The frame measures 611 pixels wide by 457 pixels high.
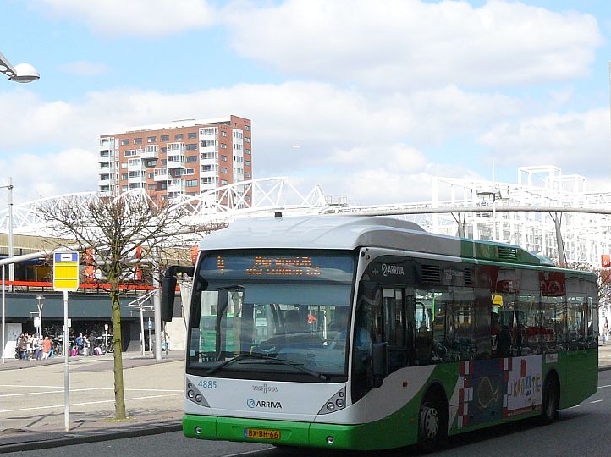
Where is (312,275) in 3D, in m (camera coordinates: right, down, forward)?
(0.09, 0.57, 13.45)

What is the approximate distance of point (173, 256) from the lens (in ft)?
162

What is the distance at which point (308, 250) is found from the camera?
13.6 meters

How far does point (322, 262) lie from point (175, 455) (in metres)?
3.75

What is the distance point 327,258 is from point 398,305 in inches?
46.8

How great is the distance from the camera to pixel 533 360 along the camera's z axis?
18.6m

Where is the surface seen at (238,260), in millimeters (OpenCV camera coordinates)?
(-835, 395, 13901)

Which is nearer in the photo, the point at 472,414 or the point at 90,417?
the point at 472,414

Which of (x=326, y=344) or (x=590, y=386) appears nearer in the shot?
(x=326, y=344)

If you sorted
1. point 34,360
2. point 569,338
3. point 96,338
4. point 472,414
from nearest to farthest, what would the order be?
point 472,414, point 569,338, point 34,360, point 96,338

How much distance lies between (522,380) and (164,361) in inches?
1433

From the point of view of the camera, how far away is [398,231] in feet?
47.0

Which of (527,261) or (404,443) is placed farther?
(527,261)

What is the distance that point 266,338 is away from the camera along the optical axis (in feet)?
43.7

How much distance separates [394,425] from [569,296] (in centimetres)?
779

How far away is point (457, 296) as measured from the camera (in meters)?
15.8

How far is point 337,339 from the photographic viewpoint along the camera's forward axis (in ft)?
42.8

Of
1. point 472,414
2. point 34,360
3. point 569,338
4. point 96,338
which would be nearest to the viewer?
point 472,414

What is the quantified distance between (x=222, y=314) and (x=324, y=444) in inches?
80.6

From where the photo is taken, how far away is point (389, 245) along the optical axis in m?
14.1

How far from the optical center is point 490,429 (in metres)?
19.0

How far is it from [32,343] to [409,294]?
53480 mm

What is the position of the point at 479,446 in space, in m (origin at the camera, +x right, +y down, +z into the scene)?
(2.54, 3.18, 16.21)
